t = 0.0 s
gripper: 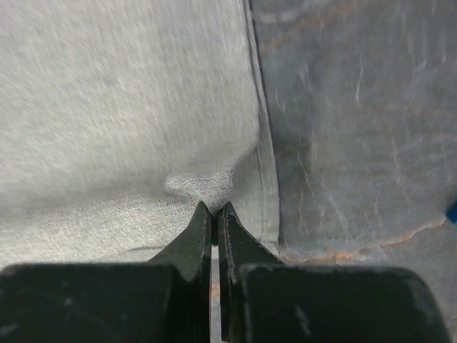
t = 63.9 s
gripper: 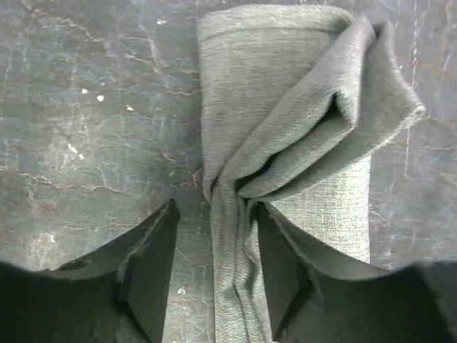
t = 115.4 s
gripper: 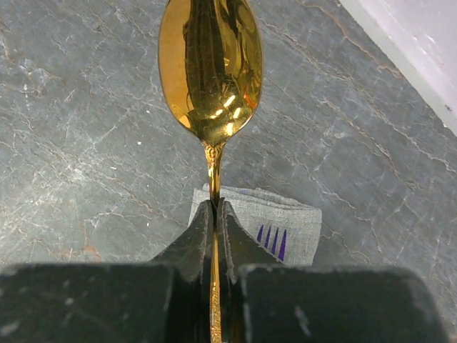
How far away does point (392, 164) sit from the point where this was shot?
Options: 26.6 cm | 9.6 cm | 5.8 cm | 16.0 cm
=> 26.6 cm
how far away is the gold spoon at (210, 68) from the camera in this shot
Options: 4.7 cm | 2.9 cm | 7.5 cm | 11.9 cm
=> 11.9 cm
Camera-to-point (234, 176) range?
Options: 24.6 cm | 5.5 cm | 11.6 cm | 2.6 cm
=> 24.6 cm
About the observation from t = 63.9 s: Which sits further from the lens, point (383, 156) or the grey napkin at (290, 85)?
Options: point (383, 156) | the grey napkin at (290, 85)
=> point (383, 156)
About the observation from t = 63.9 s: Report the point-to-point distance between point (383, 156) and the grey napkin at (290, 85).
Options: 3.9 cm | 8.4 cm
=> 8.4 cm
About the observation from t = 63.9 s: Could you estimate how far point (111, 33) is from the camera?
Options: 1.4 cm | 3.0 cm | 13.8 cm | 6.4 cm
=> 13.8 cm
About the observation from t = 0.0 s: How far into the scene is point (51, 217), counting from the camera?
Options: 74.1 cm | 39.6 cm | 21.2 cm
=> 21.2 cm
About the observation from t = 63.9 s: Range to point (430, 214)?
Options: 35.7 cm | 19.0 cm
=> 19.0 cm
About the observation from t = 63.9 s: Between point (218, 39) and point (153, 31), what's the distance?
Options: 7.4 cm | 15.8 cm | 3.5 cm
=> 3.5 cm
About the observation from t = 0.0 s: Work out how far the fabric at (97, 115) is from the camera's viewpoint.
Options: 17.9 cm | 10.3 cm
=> 17.9 cm
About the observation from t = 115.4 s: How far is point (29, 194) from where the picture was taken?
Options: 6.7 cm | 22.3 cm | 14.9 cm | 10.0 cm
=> 22.3 cm
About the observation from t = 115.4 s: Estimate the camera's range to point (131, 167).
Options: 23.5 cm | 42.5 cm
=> 23.5 cm
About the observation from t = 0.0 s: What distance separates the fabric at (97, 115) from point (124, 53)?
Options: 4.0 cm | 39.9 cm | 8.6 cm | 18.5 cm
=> 4.0 cm
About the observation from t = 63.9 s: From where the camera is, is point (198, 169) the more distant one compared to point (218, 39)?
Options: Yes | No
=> Yes
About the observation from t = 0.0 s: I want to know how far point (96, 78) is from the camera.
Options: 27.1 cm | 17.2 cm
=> 17.2 cm
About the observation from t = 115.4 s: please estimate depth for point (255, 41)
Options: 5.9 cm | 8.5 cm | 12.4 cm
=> 12.4 cm
